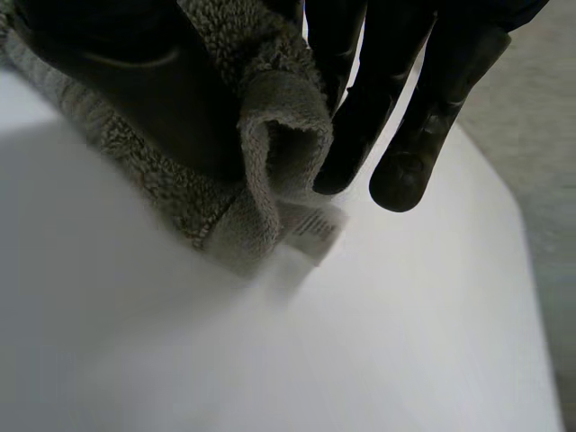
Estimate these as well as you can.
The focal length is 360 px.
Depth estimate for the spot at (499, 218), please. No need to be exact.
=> roughly 0.50 metres
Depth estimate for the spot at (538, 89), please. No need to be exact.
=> roughly 0.52 metres
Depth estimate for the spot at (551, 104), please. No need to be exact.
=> roughly 0.52 metres
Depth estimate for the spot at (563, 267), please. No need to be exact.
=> roughly 0.61 metres
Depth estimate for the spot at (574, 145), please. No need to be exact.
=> roughly 0.53 metres
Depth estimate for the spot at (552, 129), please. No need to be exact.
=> roughly 0.53 metres
